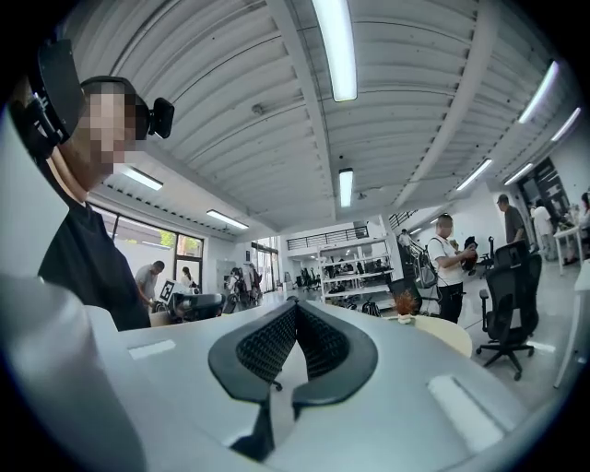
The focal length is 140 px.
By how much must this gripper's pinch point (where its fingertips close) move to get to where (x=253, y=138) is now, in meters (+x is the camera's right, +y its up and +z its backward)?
(-0.525, 1.224, -1.394)

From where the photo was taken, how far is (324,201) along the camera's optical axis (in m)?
3.364

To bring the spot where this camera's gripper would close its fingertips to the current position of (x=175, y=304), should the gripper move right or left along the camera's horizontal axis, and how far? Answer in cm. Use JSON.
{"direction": "left", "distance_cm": 27.9}

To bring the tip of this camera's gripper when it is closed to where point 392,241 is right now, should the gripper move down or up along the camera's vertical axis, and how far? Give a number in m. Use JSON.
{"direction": "down", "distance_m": 0.177}

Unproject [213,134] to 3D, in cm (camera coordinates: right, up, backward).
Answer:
(-98.6, 118.2, -131.7)

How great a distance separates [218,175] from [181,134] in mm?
903

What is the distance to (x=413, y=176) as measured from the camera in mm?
2344

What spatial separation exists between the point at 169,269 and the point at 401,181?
20.270 ft

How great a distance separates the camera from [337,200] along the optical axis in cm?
334.1

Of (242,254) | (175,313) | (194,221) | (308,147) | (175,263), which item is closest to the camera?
(175,313)

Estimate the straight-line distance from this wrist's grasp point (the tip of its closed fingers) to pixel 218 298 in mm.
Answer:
248

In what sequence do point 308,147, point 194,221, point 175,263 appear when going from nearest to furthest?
point 308,147 < point 175,263 < point 194,221

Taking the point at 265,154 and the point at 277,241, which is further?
the point at 277,241

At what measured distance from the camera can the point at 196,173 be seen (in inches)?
73.06

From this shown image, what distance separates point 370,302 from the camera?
2.699 m

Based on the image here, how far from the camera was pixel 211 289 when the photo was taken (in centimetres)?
357.5

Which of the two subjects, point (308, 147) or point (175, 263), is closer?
point (308, 147)

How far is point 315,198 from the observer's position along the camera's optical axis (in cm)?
317.4

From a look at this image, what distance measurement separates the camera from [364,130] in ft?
4.823

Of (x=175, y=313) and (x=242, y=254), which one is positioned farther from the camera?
(x=242, y=254)

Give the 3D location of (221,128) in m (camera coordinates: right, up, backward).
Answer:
(-0.855, 1.203, -1.273)

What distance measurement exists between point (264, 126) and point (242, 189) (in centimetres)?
140.0

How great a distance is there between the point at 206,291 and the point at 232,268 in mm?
1081

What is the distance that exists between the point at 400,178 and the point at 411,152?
844 millimetres

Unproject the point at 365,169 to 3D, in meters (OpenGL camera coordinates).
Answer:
(1.270, 1.164, -2.262)

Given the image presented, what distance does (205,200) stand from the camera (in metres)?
2.671

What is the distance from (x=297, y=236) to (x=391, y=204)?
3.742m
